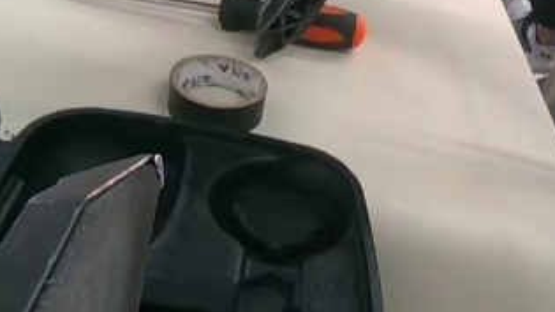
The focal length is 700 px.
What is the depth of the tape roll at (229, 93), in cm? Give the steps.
Real size ≈ 4.7 cm
Endpoints: (167, 83), (264, 99)
Apparent size = √((264 - 167)² + (99 - 83)²) = 98 px
Depth = focal length · real size / apparent size = 700 · 4.7 / 98 = 33.6 cm
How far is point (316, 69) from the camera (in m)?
0.415
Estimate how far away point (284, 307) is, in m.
0.245
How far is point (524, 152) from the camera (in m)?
0.394
